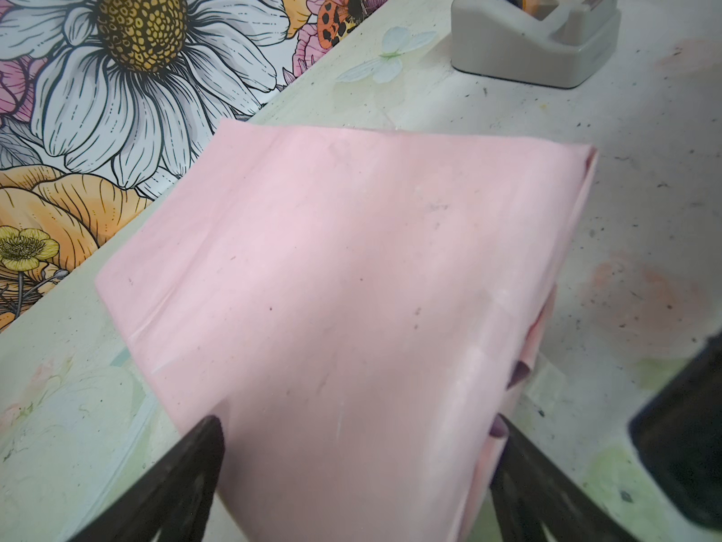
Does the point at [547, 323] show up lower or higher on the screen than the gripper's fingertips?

higher

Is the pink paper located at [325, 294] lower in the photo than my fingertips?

no

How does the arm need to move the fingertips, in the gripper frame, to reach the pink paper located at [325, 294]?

left 9 mm, up 30 mm, forward 29 mm

